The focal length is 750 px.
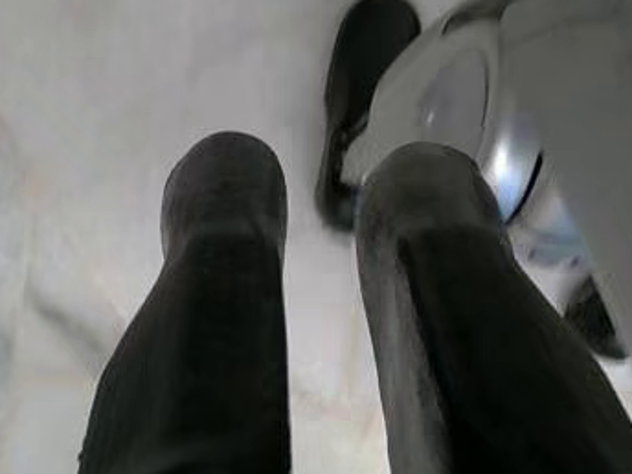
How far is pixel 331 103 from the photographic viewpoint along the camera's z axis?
0.598m

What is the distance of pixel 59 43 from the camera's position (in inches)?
23.43

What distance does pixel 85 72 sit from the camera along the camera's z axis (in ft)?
1.975

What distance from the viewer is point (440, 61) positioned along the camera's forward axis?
0.317 m

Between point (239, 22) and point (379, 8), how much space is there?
0.375 feet

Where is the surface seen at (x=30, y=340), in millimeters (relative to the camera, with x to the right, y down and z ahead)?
(-253, 92, 656)

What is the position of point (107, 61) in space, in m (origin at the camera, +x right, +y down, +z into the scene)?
(-0.174, -0.146, 0.600)

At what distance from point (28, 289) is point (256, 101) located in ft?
0.849

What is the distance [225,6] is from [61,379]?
1.174 ft

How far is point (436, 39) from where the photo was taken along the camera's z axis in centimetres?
33.2

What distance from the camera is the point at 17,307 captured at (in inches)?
25.55

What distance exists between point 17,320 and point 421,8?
0.439m

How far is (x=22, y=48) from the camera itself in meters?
0.595

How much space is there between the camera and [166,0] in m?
0.590

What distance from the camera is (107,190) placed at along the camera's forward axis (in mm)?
627

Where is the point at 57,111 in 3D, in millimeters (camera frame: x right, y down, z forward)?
(-218, -106, 609)

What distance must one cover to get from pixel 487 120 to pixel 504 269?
20.6cm

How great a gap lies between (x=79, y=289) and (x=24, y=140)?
0.138 metres
